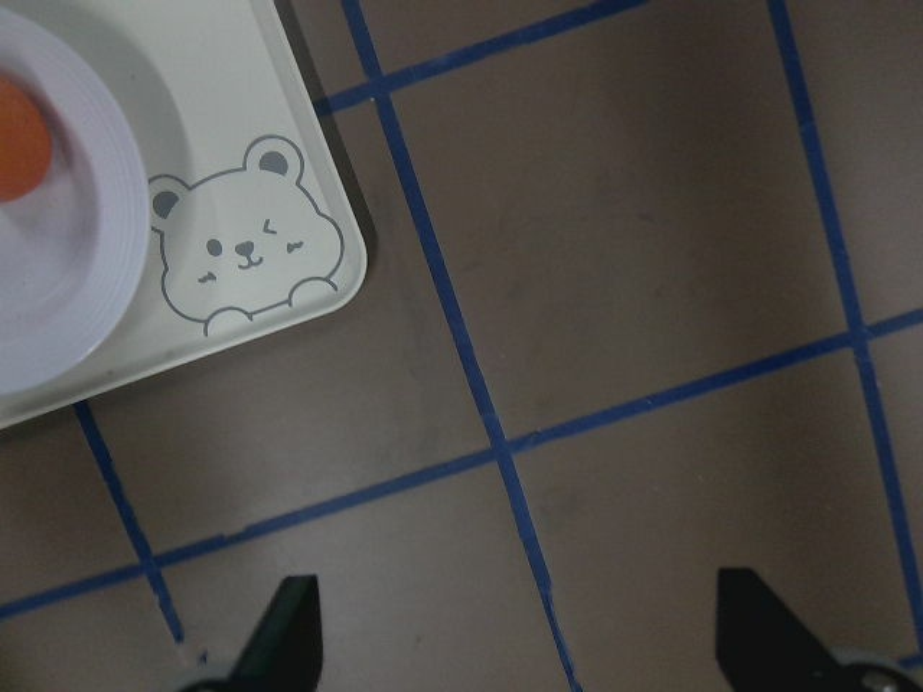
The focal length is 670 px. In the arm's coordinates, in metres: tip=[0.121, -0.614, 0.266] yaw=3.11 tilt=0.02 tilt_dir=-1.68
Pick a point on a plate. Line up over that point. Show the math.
Plate: at (75, 238)
Spot straight below the gripper: (484, 401)
Offset right in the picture ≈ -0.245 m
Offset up in the picture ≈ 0.108 m
Picture right, in the arm's axes = (cos(yaw), sin(yaw)) = (cos(3.11), sin(3.11)) = (-1.000, 0.032)
Picture up, in the arm's axes = (-sin(yaw), cos(yaw)) = (-0.032, -1.000)
Move = offset right * picture right + offset up * picture up = -0.245 * (-1.000, 0.032) + 0.108 * (-0.032, -1.000) = (0.242, -0.116) m
New position = tip + move = (0.121, -0.614) + (0.242, -0.116) = (0.363, -0.730) m
Distance to move = sqrt(0.242^2 + (-0.116)^2) = 0.268 m
Lined up already (within 0.02 m)? 0.268 >= 0.02, so no
